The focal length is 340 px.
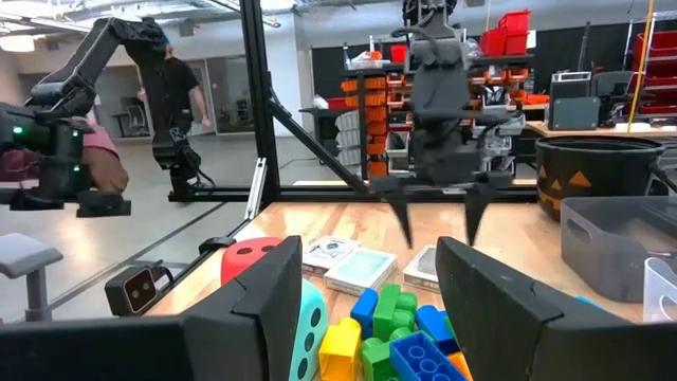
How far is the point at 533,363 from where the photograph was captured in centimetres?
6.2

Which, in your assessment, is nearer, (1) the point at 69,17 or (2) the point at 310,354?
(2) the point at 310,354

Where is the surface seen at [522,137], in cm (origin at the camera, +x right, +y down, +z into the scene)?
(117.3, -34.8, 219.8)

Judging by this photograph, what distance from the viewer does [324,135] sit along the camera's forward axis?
3.58 metres

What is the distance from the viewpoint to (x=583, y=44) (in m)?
3.53

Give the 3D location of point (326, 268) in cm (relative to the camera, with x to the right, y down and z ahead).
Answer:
(-1.8, 10.7, 48.0)

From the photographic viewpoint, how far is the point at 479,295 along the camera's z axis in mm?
80

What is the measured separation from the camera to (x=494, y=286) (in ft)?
0.24

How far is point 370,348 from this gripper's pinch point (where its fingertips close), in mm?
223

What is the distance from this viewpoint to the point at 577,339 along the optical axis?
0.172 feet

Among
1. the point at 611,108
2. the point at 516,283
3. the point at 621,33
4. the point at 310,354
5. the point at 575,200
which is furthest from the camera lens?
the point at 621,33

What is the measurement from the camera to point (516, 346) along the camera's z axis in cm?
6.7

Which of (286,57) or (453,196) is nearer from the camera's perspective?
(453,196)

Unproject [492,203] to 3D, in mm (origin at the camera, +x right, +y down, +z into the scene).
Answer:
(322, 26, 722)

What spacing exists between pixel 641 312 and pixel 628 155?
25.8cm

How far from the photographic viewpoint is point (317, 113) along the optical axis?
3.52 metres

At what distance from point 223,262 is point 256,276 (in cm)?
31.8

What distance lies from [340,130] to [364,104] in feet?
1.22

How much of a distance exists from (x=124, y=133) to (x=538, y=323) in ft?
18.43

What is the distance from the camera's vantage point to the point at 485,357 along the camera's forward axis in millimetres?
79

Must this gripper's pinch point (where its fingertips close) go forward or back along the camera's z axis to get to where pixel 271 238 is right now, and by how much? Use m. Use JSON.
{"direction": "forward", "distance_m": 0.314}

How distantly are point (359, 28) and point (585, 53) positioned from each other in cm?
262.4

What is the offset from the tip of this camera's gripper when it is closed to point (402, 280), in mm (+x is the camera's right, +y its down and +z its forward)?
(73, 100, 345)

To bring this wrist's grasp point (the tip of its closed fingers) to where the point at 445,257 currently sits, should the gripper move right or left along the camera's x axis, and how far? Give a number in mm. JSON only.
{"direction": "right", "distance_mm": 20}

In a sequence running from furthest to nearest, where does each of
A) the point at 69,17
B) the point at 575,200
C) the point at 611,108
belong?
the point at 69,17 > the point at 611,108 > the point at 575,200

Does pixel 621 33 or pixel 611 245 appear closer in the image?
pixel 611 245

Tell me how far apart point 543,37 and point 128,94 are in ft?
16.83
